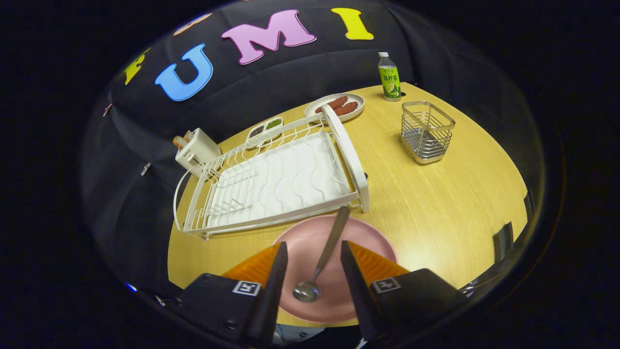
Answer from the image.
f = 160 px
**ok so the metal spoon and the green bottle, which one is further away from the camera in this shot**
The green bottle

